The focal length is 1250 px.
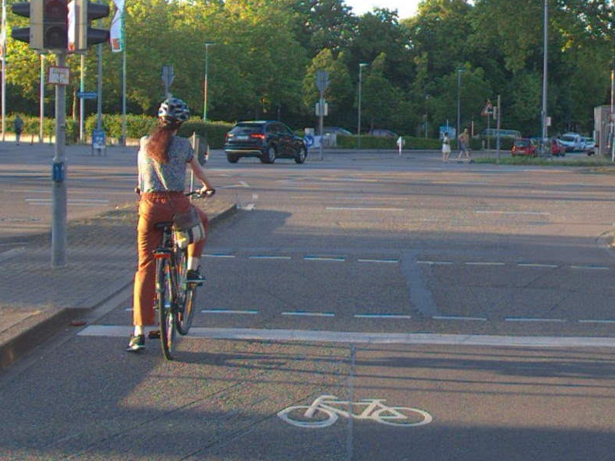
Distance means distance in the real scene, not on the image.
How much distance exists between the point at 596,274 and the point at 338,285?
11.7 feet

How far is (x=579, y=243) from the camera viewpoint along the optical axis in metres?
19.0

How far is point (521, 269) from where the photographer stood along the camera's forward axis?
599 inches

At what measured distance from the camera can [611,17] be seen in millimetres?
69024

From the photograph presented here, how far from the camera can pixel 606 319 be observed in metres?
11.3

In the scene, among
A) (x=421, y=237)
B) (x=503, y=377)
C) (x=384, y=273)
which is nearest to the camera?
(x=503, y=377)

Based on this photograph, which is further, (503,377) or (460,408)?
(503,377)

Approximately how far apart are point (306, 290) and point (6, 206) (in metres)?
13.1

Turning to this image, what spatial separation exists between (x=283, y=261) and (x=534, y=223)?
8556 mm

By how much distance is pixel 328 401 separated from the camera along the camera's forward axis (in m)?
7.61

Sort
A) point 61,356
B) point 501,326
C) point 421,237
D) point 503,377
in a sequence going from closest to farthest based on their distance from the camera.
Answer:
point 503,377 < point 61,356 < point 501,326 < point 421,237

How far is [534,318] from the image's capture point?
11.4m

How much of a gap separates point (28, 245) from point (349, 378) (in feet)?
31.6

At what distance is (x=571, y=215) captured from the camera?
80.3ft

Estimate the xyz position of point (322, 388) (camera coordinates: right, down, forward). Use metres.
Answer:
(0.10, 0.95, 8.02)

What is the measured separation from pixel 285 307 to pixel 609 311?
3126mm

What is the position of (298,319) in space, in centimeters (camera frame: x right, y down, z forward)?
(-8, 73, 1101)

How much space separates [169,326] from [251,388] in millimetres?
1037

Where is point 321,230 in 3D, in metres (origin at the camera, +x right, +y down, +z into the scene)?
(0.23, 0.01, 19.97)

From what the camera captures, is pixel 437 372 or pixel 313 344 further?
pixel 313 344

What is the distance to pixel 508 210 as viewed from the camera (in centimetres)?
2556

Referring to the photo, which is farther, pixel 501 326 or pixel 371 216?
pixel 371 216

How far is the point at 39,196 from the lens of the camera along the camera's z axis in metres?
26.7
